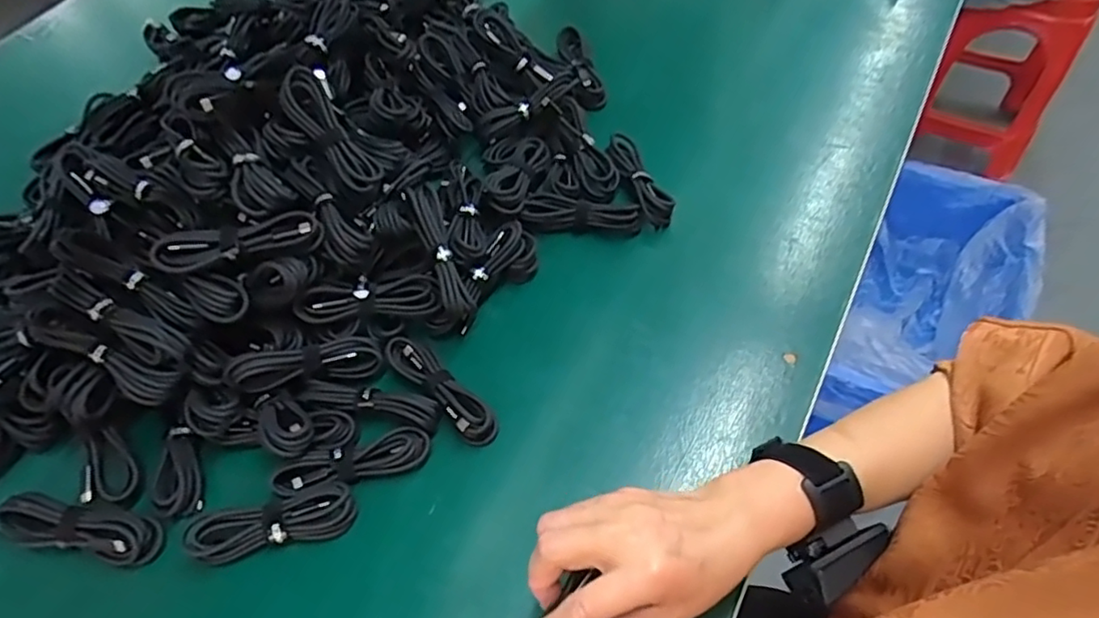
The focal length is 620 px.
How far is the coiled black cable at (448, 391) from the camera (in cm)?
48.7
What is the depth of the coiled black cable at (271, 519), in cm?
43.7
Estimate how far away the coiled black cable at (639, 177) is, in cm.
58.8
